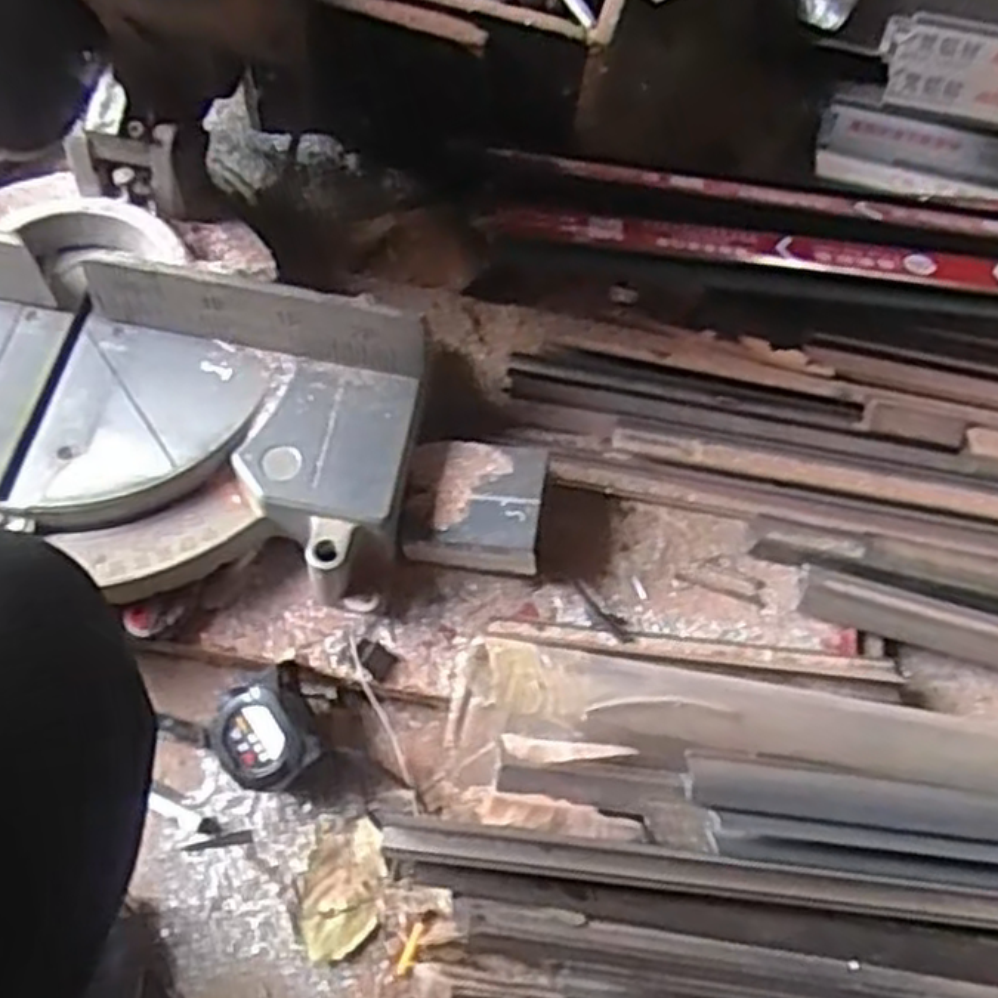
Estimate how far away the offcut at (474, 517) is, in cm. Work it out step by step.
Endpoints: (403, 508), (542, 508)
Actual span ≈ 9.7 cm
Span in the image = 542 − 403 = 139 px
Focal length ≈ 1040 px
Depth = focal length × actual span ÷ span in the image = 1040 × 9.7 ÷ 139 = 72.6 cm
